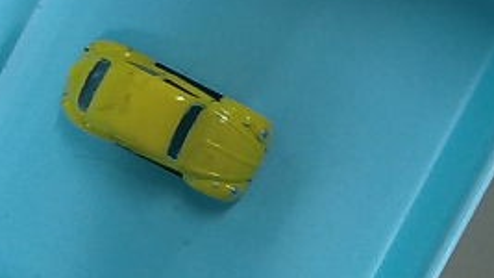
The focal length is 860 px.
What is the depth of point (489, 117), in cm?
41.4
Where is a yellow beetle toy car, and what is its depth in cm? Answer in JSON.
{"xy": [167, 123], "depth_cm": 41.1}
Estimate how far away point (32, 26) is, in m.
0.45
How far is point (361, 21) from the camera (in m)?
0.44
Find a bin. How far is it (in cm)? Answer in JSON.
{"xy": [444, 136], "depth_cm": 43.4}
